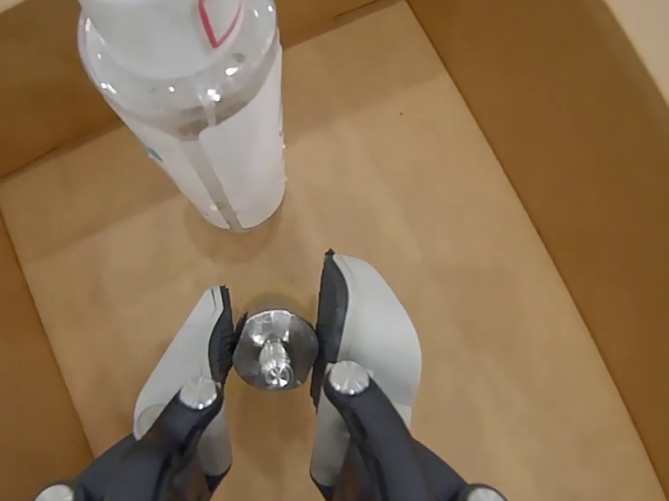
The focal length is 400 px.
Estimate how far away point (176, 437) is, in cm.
7.9
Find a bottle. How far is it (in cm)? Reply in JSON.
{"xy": [184, 56], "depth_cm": 7.0}
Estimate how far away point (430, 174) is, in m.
0.16
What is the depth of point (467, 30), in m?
0.14
